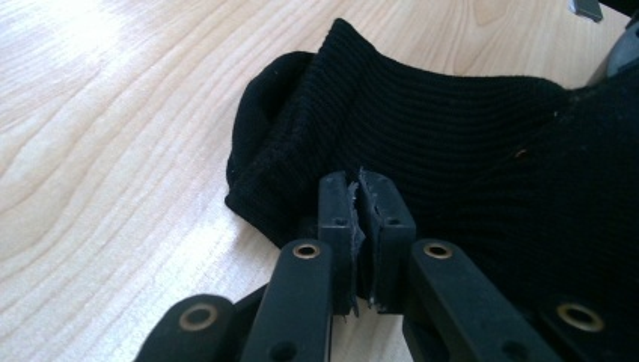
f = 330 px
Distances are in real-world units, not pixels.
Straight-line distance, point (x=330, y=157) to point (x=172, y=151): 6.5 centimetres.
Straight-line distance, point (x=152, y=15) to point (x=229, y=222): 11.3 centimetres.
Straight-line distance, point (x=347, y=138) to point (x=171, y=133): 7.2 centimetres.
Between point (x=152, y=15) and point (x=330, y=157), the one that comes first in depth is point (x=330, y=157).
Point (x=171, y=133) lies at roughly 12.6 centimetres from the camera.
